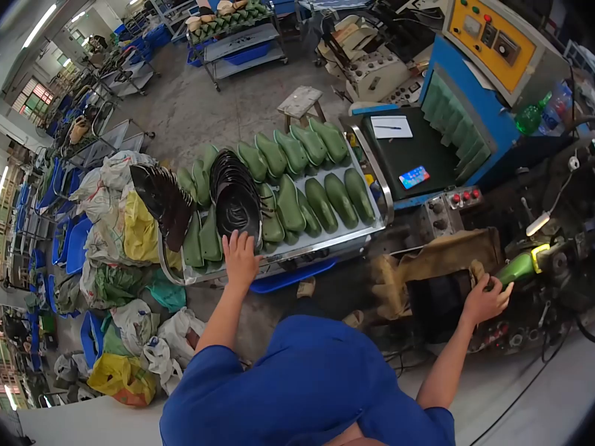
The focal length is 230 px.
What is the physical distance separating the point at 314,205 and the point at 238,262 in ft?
1.332

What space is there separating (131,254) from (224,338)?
130.4 cm

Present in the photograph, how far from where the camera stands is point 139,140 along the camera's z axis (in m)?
2.209

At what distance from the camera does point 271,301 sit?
154.0cm

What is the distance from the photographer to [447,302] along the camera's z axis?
1.779ft

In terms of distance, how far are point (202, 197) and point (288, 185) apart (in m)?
0.366

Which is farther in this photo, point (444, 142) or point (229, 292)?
point (444, 142)

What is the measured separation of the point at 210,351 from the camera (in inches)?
14.85

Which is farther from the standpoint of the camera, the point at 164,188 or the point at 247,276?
the point at 164,188

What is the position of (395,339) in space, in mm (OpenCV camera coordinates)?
(722, 847, 1412)

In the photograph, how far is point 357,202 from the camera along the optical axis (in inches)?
33.38

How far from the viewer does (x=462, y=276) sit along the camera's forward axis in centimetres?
49.9

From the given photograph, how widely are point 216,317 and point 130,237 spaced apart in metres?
1.259

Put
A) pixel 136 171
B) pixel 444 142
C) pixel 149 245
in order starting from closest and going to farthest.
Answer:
pixel 136 171
pixel 444 142
pixel 149 245

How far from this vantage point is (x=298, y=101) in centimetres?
154.5

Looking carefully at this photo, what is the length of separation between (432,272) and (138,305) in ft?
6.938

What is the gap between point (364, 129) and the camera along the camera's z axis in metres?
1.147

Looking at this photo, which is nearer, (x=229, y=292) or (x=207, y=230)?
(x=229, y=292)

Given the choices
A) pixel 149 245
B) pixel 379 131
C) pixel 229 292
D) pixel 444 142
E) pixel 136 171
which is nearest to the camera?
pixel 229 292

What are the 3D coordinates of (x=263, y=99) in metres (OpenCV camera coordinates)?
(-0.352, -1.288, 2.127)

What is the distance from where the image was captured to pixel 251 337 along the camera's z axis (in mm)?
1493

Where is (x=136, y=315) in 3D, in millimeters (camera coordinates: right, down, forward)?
(-1328, 767, 1433)

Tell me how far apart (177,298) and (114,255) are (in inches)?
24.52
